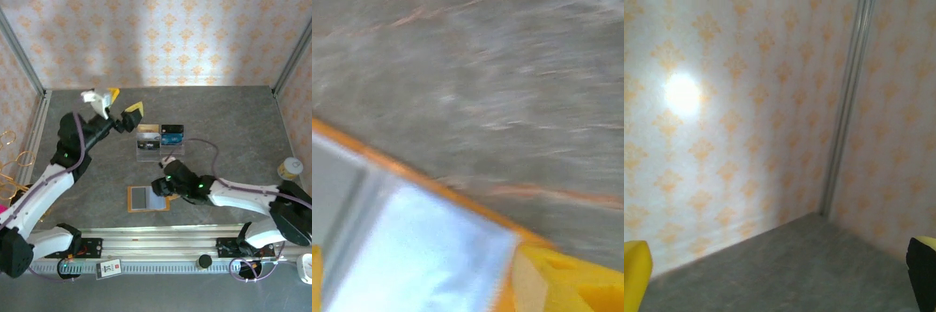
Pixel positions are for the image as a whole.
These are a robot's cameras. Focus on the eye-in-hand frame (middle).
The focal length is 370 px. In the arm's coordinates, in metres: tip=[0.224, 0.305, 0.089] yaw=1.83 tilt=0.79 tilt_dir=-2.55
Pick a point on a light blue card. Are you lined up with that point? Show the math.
Light blue card: pixel (422, 278)
Where the gripper would land if lowered vertically: (468, 251)
Error right in the picture: about -0.021 m
Error up in the picture: about -0.012 m
Picture right, in the arm's axes = (cos(yaw), sin(yaw)) = (cos(1.83), sin(1.83)) = (-0.256, 0.967)
Picture up, in the arm's axes = (-sin(yaw), cos(yaw)) = (-0.967, -0.256)
Move = error right * picture right + error up * picture up = -0.021 * (-0.256, 0.967) + (-0.012) * (-0.967, -0.256) = (0.017, -0.017) m
Goal = tip + move = (0.224, 0.305) + (0.017, -0.017) = (0.241, 0.288) m
Distance to move = sqrt(0.017^2 + (-0.017)^2) = 0.024 m
Lined up (within 0.02 m)? 0.024 >= 0.02, so no
